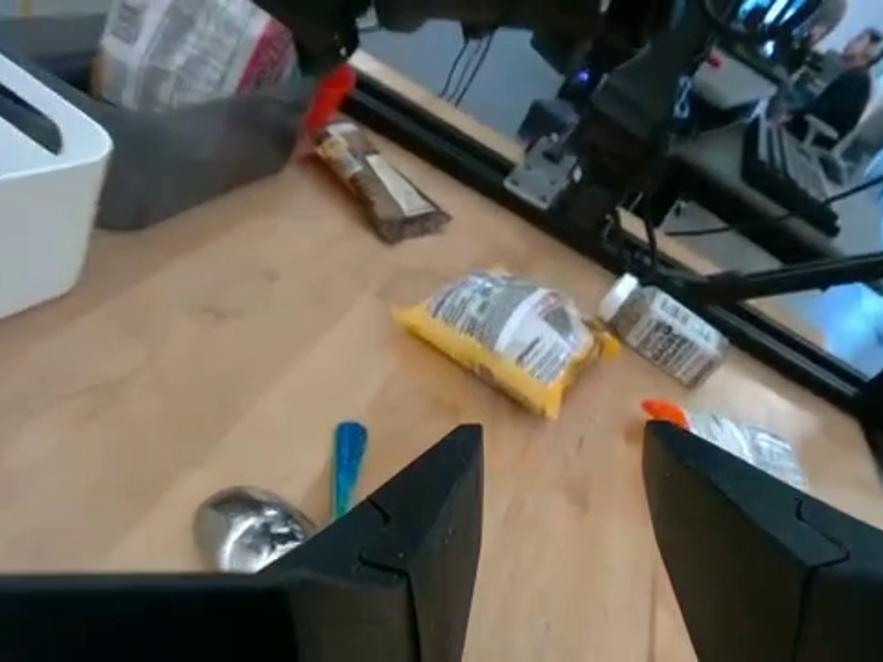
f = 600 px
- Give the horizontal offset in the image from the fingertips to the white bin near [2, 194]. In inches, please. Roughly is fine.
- It comes to 8 inches left.
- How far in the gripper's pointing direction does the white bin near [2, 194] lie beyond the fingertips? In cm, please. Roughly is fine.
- 13 centimeters or so.
